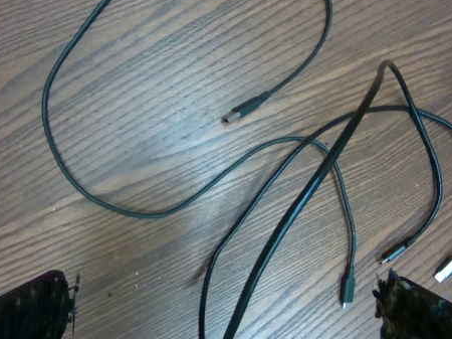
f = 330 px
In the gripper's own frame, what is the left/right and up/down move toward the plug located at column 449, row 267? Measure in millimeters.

Move 224 mm right and 158 mm down.

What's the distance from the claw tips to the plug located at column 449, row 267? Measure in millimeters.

Distance is 330 mm.

